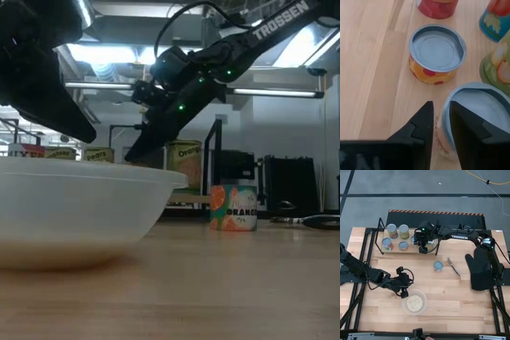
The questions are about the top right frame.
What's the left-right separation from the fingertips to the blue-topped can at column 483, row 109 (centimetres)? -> About 3.5 centimetres right.
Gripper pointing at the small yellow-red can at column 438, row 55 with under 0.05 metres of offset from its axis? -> Yes.
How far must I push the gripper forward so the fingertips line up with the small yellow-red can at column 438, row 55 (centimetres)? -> The small yellow-red can at column 438, row 55: 7.4 centimetres.
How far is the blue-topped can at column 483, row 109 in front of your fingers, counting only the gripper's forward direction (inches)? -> 0.7 inches forward.
